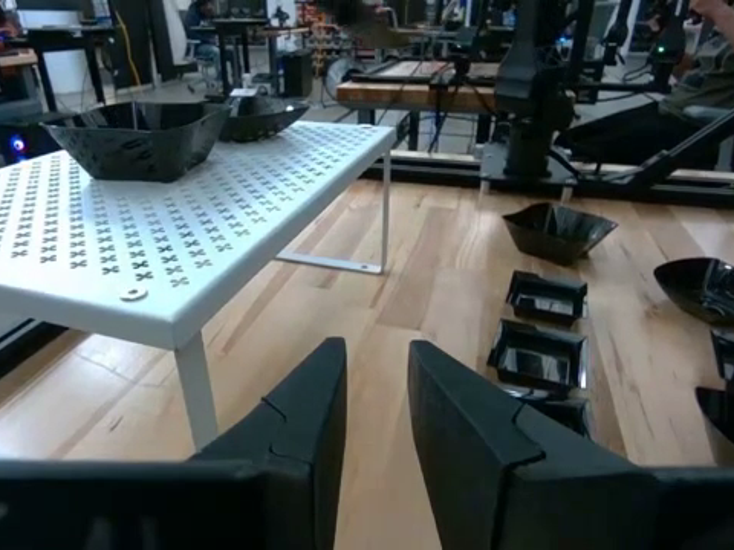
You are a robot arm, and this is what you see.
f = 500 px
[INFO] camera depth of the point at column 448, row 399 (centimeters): 8.0
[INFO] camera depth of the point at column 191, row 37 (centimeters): 319.0
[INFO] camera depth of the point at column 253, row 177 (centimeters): 30.1
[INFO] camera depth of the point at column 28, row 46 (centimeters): 265.6
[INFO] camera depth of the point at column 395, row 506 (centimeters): 25.4
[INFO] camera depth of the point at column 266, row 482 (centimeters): 3.4
